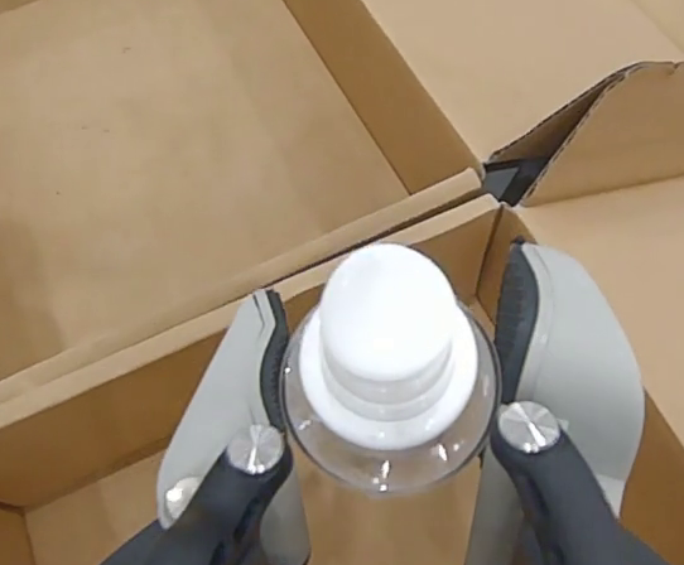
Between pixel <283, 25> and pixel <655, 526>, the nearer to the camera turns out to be pixel <655, 526>.
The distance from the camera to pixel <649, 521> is 7.7 inches.
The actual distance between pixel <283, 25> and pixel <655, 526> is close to 12.3 inches.
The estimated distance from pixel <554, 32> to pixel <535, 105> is 2.9 inches.
